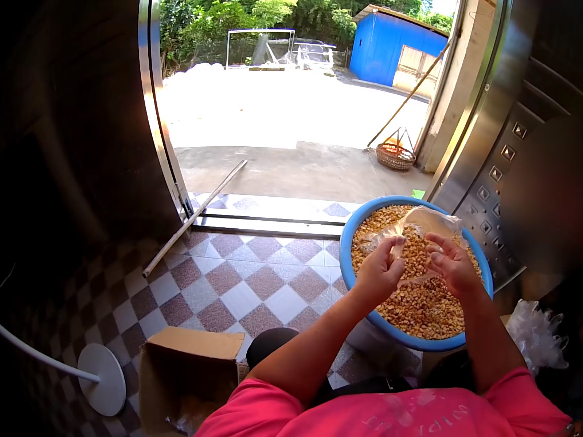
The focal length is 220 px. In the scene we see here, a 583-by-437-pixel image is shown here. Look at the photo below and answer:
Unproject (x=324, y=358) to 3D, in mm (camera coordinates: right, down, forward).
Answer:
(45, 214, 293)

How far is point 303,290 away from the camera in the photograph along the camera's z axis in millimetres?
934

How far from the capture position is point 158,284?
903 mm

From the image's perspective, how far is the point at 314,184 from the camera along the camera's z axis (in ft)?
5.670

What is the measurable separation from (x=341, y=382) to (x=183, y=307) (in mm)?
713

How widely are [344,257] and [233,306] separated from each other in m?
0.615

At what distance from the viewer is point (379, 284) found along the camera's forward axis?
296mm

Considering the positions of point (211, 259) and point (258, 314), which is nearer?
point (258, 314)

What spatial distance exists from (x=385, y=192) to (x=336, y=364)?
1388mm

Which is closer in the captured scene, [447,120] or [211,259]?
[211,259]

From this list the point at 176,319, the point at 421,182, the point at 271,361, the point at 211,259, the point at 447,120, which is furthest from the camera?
the point at 421,182

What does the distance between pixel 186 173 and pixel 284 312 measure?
160.9cm

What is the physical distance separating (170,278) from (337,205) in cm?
111.8

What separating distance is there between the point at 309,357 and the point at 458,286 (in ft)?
0.901

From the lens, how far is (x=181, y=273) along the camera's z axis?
0.951 m

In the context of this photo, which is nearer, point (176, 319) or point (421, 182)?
point (176, 319)

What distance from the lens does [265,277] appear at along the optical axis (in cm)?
97.2

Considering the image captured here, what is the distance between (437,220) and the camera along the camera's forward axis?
418 mm

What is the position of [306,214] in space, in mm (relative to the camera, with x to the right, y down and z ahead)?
(90, -24, 1318)

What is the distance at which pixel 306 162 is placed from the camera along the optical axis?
6.633 feet

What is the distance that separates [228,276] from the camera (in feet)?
3.149

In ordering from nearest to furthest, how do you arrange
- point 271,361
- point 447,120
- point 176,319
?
point 271,361 → point 176,319 → point 447,120

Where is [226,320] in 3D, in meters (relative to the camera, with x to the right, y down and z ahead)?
(-0.275, 0.415, 0.828)
